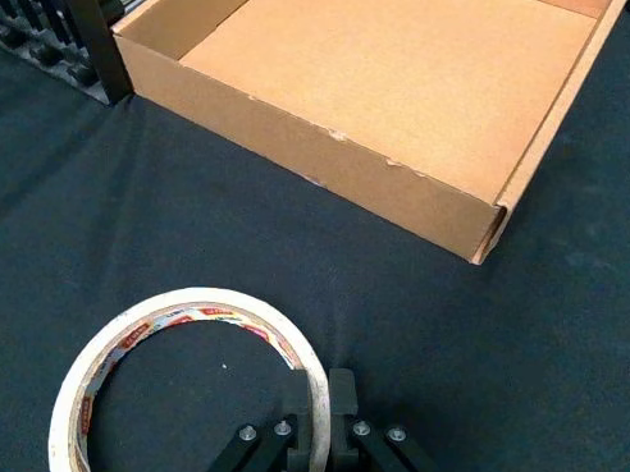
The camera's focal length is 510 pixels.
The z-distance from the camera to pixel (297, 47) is 28 cm.
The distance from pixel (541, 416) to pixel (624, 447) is 3 cm.
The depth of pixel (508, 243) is 21 cm.
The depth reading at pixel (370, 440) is 15 cm.
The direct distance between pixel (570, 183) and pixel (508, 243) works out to 5 cm.
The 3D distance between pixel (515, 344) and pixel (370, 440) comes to 7 cm.
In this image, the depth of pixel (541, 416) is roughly 18 cm.
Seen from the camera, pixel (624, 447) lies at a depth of 17 cm.
